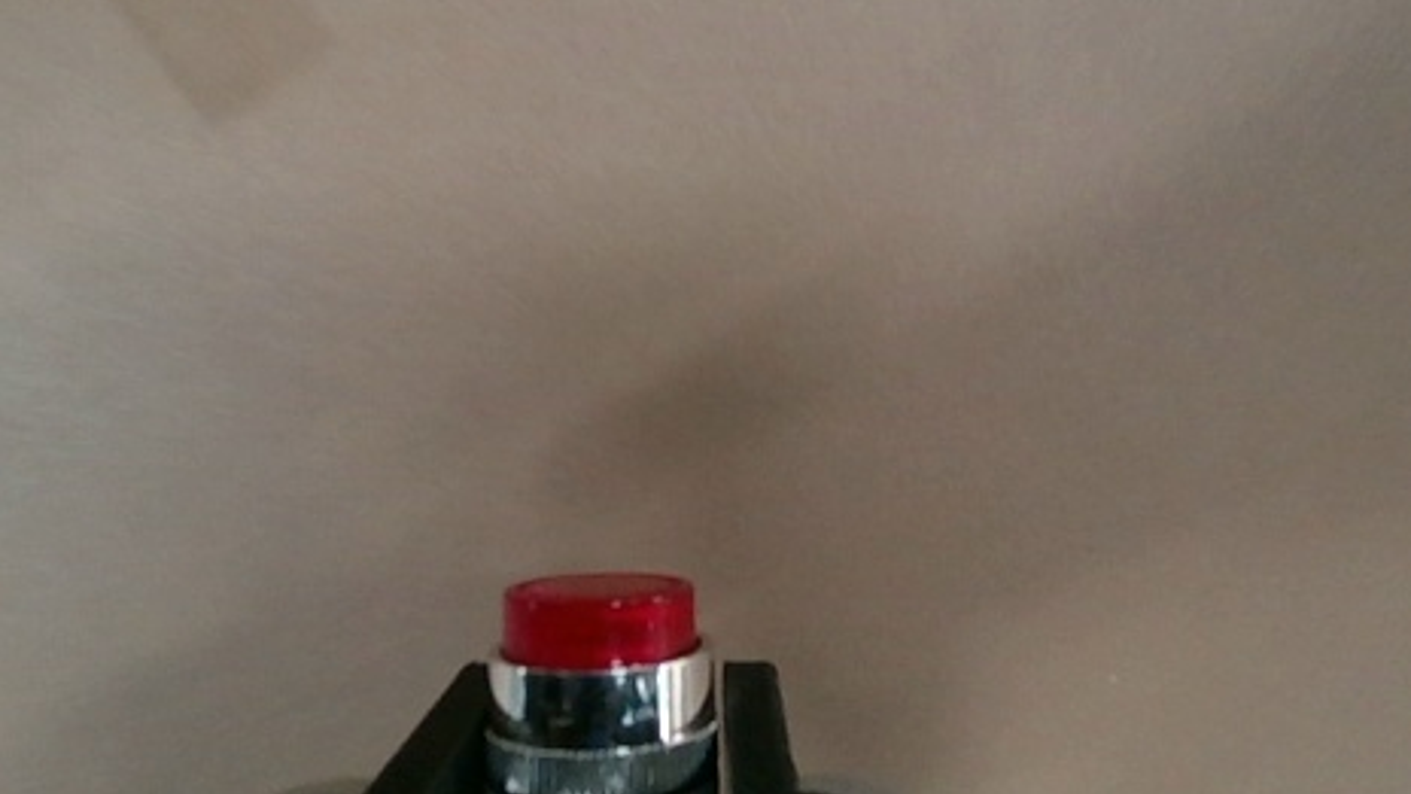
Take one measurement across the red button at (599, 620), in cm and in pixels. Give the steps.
Real size ~ 2.2 cm
Edge pixels: (507, 628), (695, 613)
Size in pixels = sqrt((695 - 507)**2 + (628 - 613)**2) = 189 px
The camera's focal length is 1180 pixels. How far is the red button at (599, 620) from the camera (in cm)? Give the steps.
Distance from the camera = focal length * real size / size in pixels = 1180 * 2.2 / 189 = 13.7 cm
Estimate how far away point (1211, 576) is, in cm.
18.6
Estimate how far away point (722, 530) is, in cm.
18.4
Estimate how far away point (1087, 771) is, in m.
0.19
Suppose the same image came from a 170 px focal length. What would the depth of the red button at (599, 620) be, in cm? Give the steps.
Distance from the camera = focal length * real size / size in pixels = 170 * 2.2 / 189 = 2.0 cm
